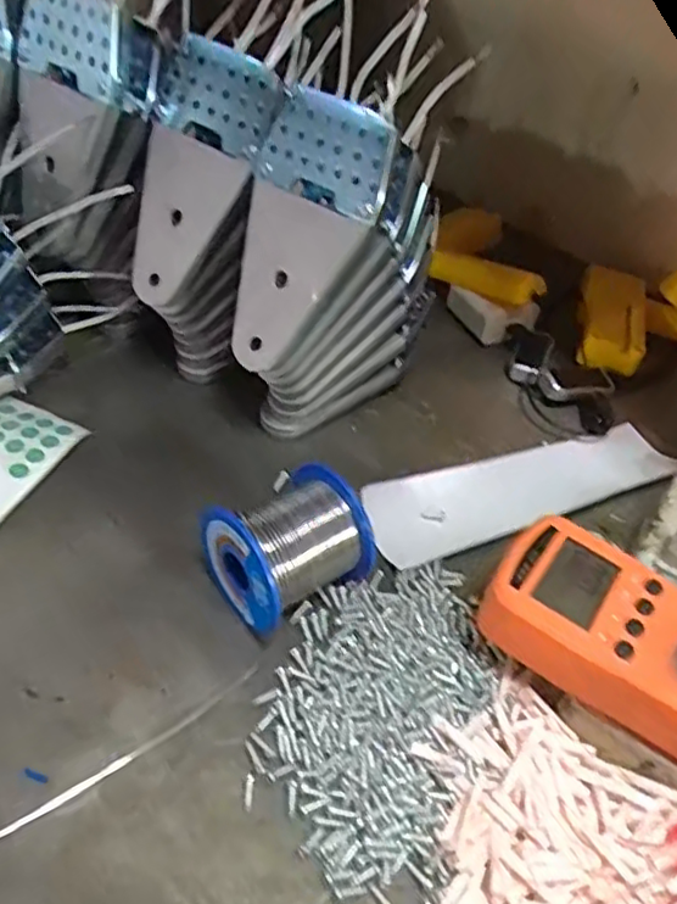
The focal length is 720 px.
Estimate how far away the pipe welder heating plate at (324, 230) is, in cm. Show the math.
Opposite edges: (351, 103), (248, 370)
Physical size ≈ 14.6 cm
Size in pixels = √((351 - 248)² + (370 - 103)²) = 286 px
Depth = focal length × physical size / size in pixels = 720 × 14.6 / 286 = 36.8 cm
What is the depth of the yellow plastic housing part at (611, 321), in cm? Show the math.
Opposite edges: (615, 269), (610, 373)
Physical size ≈ 8.1 cm
Size in pixels = √((615 - 610)² + (373 - 269)²) = 104 px
Depth = focal length × physical size / size in pixels = 720 × 8.1 / 104 = 56.1 cm
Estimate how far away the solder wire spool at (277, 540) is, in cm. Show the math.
Opposite edges: (216, 586), (360, 500)
Physical size ≈ 8.3 cm
Size in pixels = √((360 - 216)² + (586 - 500)²) = 168 px
Depth = focal length × physical size / size in pixels = 720 × 8.3 / 168 = 35.6 cm
